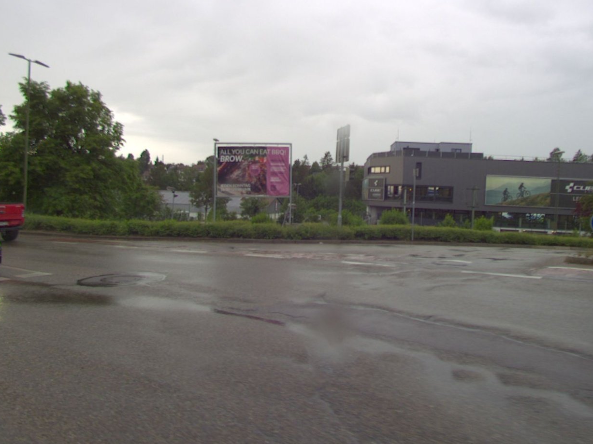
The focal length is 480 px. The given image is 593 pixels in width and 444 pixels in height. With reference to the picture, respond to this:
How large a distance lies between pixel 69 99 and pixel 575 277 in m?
24.8

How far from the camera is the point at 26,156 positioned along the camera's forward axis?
77.6ft

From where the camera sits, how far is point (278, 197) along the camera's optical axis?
20.0 m

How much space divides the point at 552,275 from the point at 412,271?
2.70 m

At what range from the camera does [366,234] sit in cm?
1941

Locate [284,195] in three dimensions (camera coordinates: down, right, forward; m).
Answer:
(-1.06, -0.48, 19.97)

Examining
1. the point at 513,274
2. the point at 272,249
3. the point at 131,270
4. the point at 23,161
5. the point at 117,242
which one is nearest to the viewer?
the point at 513,274

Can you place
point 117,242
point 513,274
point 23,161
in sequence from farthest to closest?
point 23,161
point 117,242
point 513,274

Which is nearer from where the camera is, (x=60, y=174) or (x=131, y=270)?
(x=131, y=270)

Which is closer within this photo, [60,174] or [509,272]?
[509,272]

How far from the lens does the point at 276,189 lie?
1999 cm

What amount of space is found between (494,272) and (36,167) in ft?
73.7

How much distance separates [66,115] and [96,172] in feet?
11.2

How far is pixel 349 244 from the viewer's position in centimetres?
1850

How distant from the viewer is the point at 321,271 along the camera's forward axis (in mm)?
10224

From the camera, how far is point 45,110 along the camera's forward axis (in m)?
25.7

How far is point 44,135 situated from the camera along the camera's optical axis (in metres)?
25.3

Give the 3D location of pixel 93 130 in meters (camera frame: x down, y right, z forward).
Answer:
(-5.00, -11.35, 27.07)

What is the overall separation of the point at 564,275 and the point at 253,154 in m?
13.2

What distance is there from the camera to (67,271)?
1079 centimetres

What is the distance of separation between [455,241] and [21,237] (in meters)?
17.7

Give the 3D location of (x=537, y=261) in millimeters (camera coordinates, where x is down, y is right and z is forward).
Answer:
(994, 6285, 12491)

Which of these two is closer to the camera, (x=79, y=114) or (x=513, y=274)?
(x=513, y=274)
